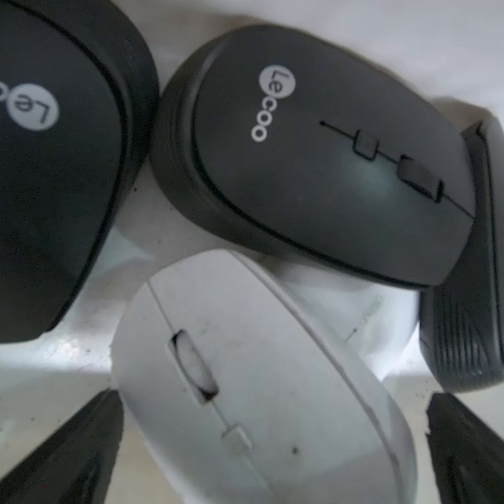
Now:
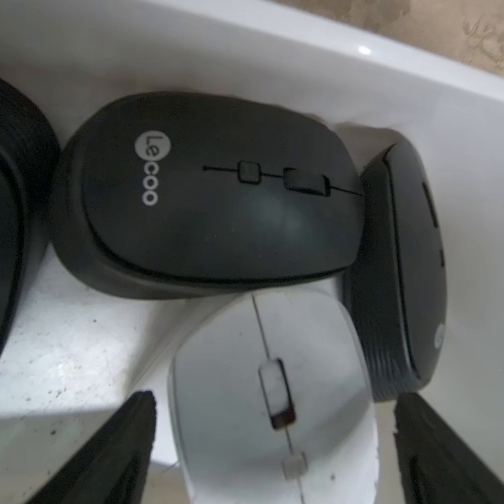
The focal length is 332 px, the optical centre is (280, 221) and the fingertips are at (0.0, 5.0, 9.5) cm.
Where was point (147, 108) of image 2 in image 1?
[277, 41]
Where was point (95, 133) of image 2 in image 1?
[221, 52]
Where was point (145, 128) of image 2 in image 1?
[274, 61]
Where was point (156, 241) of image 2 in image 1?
[252, 181]
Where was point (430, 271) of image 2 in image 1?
out of view
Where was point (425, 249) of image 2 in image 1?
out of view
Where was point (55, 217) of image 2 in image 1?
[158, 141]
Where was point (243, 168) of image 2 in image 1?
[360, 138]
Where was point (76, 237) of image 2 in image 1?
[177, 154]
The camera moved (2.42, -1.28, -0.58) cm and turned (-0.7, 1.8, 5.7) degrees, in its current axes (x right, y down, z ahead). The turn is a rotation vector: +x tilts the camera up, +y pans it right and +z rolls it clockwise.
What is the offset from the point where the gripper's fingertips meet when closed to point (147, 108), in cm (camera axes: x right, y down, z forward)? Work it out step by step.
In image 1: (277, 41)
Lens distortion: small
Corrected for the turn = (277, 41) rotated by (0.7, -1.8, -5.7) degrees = (248, 37)
Parallax in x = 248 − 147 = 101 px
Pixels from centre = 248 − 280 = -32 px
Depth = (focal length × move right − pixels from centre × move ahead) ÷ parallax = (332 × 2.42 − (-32) × (-0.58)) ÷ 101 = (803.44 − 18.56) ÷ 101 = 784.88 ÷ 101 = 7.8 cm
Right of the camera = (x − centre x) × depth ÷ focal length = (147 − 280) × 7.8 ÷ 332 = -3.1 cm
Down from the camera = (y − centre y) × depth ÷ focal length = (108 − 221) × 7.8 ÷ 332 = -2.7 cm
From the fingertips = (right, down, depth) − fingertips = (-3.1, -2.7, 7.8) − (0.0, 5.0, 9.5) = (-3.1, -7.7, -1.7) cm
Between the fingers? no
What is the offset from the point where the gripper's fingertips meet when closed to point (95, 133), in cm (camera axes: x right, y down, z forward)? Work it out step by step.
In image 1: (221, 52)
Lens distortion: small
Corrected for the turn = (221, 52) rotated by (0.7, -1.8, -5.7) degrees = (193, 53)
Parallax in x = 193 − 95 = 98 px
Pixels from centre = 193 − 280 = -87 px
Depth = (focal length × move right − pixels from centre × move ahead) ÷ parallax = (332 × 2.42 − (-87) × (-0.58)) ÷ 98 = (803.44 − 50.46) ÷ 98 = 752.98 ÷ 98 = 7.7 cm
Right of the camera = (x − centre x) × depth ÷ focal length = (95 − 280) × 7.7 ÷ 332 = -4.3 cm
Down from the camera = (y − centre y) × depth ÷ focal length = (133 − 221) × 7.7 ÷ 332 = -2.0 cm
From the fingertips = (right, down, depth) − fingertips = (-4.3, -2.0, 7.7) − (0.0, 5.0, 9.5) = (-4.3, -7.0, -1.8) cm
Between the fingers? no
